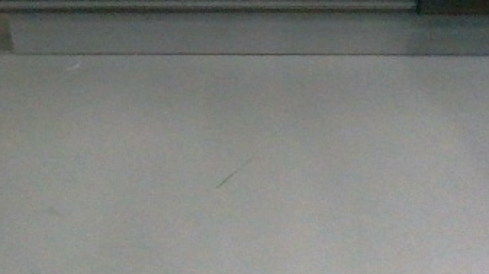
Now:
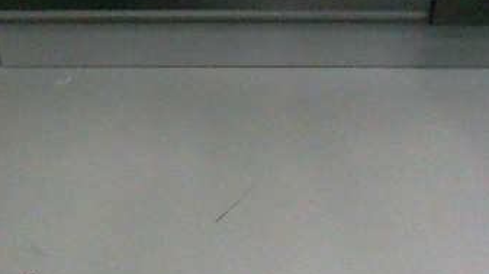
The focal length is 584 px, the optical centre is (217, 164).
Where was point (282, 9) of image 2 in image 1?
out of view
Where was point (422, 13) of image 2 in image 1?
[410, 4]
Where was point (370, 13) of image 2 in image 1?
[362, 4]
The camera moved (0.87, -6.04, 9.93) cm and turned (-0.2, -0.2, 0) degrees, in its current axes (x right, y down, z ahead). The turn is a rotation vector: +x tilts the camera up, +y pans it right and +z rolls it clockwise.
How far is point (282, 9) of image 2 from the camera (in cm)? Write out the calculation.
In image 1: out of view, so can't triangulate
Depth by eye ≈ 161.2 cm
